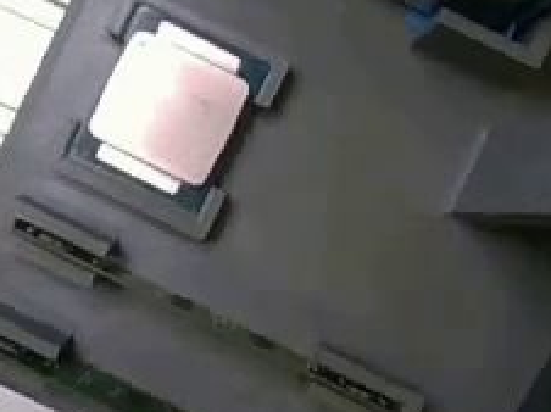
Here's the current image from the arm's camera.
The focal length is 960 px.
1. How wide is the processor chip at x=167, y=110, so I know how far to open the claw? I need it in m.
Approximately 0.043 m.
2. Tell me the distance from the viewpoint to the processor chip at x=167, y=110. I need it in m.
Close to 0.305 m.
